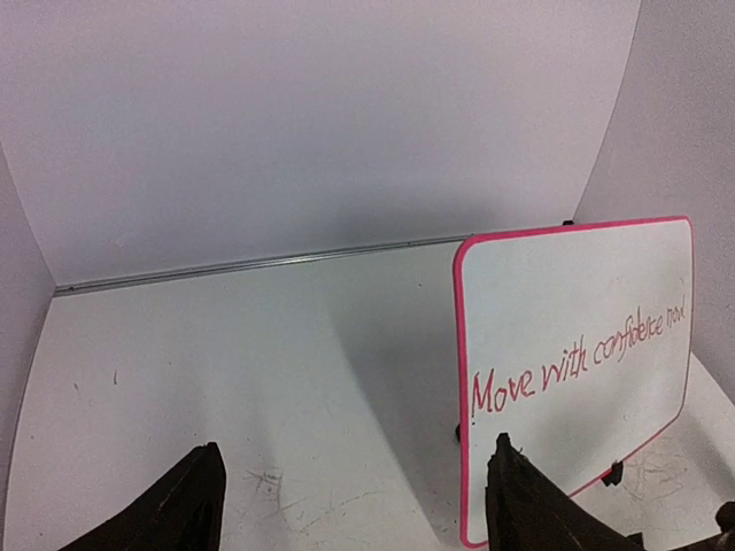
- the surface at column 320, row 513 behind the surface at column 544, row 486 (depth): 28.4 cm
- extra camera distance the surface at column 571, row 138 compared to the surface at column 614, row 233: 38.4 cm
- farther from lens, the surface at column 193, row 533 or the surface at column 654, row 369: the surface at column 654, row 369
